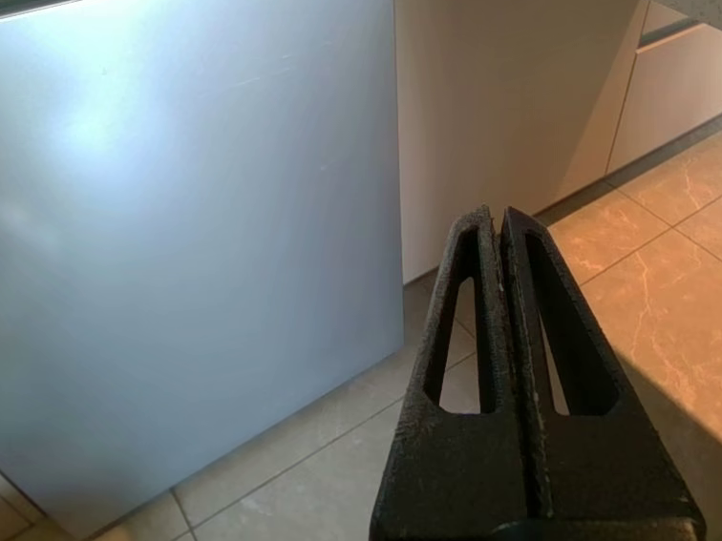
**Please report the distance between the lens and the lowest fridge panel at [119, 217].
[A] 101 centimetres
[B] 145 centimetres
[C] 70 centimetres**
[C]

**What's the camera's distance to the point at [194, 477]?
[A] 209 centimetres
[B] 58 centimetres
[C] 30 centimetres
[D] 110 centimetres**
[D]

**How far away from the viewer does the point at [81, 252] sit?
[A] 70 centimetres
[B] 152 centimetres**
[A]

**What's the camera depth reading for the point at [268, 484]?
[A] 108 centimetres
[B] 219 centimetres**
[A]

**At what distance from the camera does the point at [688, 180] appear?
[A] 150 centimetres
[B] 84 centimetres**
[A]

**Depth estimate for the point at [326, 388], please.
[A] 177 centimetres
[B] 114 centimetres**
[B]

